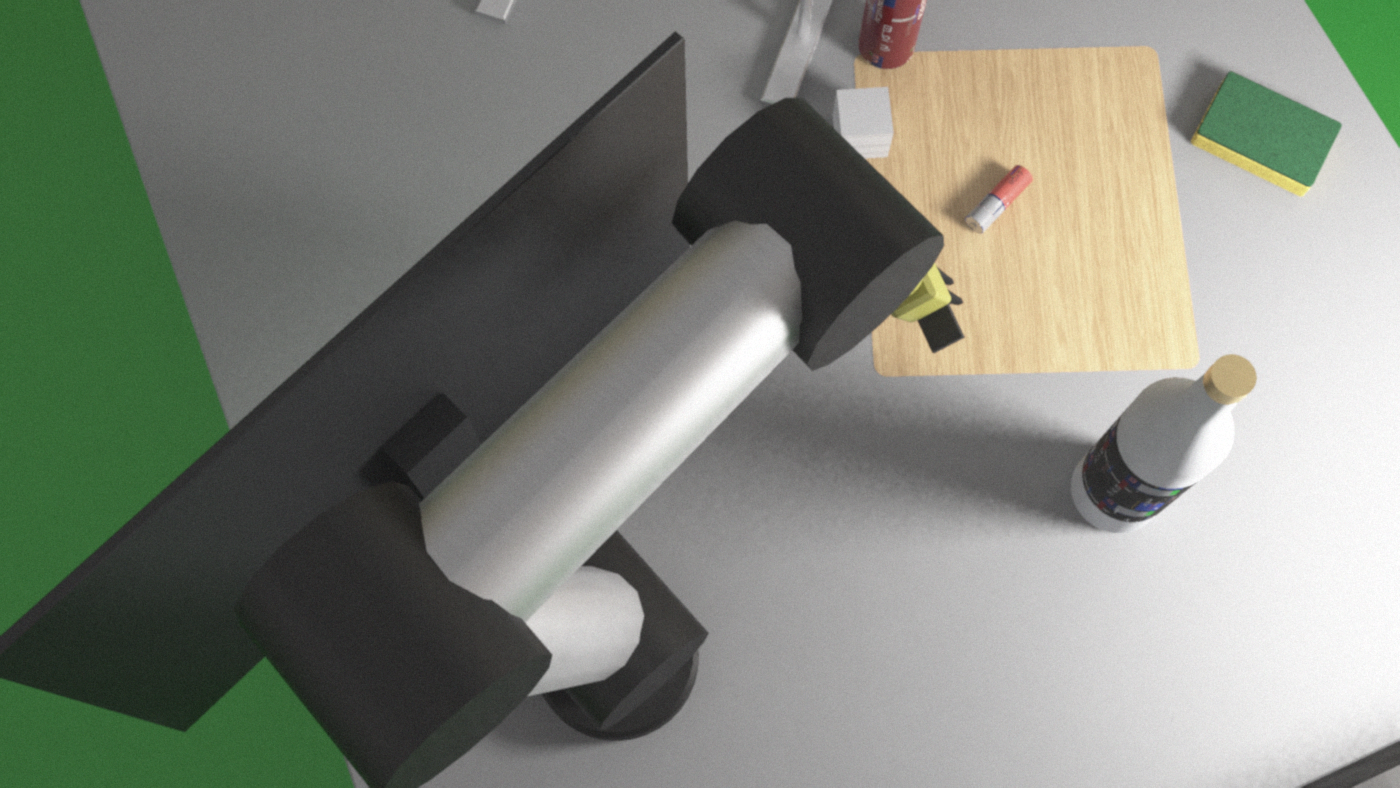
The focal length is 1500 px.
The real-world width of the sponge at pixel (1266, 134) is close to 0.08 m.
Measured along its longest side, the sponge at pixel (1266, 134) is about 0.11 m.
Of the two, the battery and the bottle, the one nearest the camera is the bottle.
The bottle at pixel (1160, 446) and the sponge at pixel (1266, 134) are 0.43 m apart.
